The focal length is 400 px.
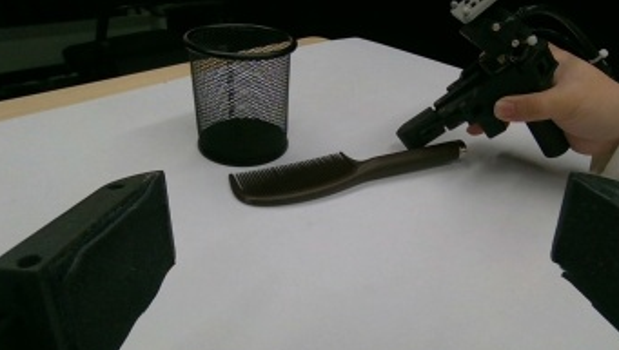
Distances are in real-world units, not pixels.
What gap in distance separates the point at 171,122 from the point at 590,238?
1.279 feet

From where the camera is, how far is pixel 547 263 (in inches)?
10.55

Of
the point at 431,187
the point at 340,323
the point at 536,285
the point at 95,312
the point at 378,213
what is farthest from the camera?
the point at 431,187

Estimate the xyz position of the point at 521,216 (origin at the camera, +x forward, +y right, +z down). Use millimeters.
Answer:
(312, 176, 34)

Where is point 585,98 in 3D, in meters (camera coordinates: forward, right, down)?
(0.302, 0.222, -0.062)

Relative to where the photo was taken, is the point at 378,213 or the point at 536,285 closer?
the point at 536,285

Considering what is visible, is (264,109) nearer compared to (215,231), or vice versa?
(215,231)

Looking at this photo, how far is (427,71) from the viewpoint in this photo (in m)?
0.608

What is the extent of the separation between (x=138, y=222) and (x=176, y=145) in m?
0.308

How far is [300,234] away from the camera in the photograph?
280 millimetres

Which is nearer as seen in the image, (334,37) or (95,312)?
(95,312)

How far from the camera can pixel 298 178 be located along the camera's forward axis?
1.071 ft

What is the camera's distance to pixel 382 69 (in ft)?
1.951

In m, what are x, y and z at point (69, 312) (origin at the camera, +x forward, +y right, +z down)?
(0.060, -0.035, 0.020)

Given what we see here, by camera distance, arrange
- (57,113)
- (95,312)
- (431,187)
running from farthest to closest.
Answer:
1. (57,113)
2. (431,187)
3. (95,312)

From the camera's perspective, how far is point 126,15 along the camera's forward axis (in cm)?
145.3

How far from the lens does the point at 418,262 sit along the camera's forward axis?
10.41 inches

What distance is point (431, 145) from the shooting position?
1.203ft

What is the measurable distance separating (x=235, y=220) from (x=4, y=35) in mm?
1583

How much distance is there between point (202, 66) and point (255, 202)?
11.1 centimetres

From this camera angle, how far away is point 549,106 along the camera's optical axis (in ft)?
0.998

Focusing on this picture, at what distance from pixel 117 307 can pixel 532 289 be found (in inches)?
10.22

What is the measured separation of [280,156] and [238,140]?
46mm
